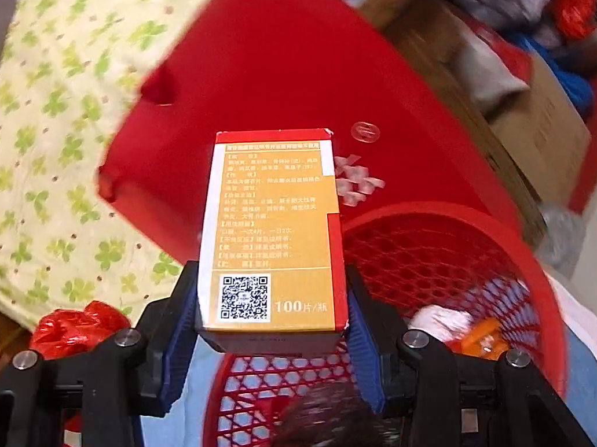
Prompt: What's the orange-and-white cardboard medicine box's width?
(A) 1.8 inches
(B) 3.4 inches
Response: (A)

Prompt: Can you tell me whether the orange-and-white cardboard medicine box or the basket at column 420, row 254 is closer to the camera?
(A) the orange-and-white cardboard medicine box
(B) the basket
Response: (A)

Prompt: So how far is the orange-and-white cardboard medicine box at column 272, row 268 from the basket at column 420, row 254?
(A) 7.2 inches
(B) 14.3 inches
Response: (A)

